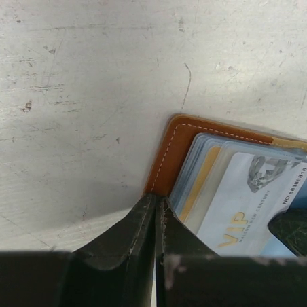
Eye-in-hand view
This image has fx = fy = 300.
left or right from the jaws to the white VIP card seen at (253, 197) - Right.
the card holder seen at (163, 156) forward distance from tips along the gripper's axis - 1.2 cm.
